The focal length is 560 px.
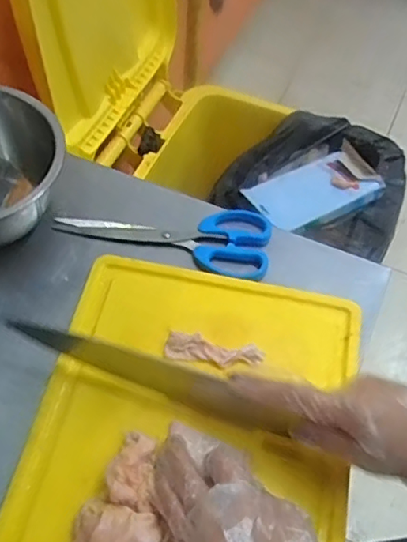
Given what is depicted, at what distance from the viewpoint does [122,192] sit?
0.59 metres

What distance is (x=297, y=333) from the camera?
48.4 centimetres

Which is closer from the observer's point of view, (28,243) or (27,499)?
(27,499)

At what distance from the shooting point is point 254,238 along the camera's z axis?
54.9 cm

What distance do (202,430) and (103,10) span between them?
0.73 metres

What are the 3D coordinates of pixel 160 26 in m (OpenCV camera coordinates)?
(-0.075, -0.420, 1.048)

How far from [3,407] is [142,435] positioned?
11.8cm

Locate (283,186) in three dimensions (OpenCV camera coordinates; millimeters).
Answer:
(131, -136, 944)

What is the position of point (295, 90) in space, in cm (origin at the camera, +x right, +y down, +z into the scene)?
(34.0, -65.7, 218.1)

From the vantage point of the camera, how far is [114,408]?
43.0 cm

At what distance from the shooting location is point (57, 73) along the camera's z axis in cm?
83.0

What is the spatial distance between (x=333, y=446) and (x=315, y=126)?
30.87 inches

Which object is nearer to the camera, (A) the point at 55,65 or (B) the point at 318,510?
(B) the point at 318,510

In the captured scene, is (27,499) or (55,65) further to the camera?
(55,65)

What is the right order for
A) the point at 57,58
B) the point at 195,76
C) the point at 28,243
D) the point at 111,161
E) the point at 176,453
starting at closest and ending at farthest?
the point at 176,453 < the point at 28,243 < the point at 57,58 < the point at 111,161 < the point at 195,76

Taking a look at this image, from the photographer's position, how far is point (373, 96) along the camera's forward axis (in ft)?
7.08

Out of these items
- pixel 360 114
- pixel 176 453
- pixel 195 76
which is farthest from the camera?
pixel 360 114

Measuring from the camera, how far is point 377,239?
0.90 meters

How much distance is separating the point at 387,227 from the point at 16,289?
0.62 m

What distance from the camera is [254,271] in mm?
530

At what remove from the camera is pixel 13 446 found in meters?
0.42

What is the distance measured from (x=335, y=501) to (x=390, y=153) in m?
0.76

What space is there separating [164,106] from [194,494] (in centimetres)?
89.5
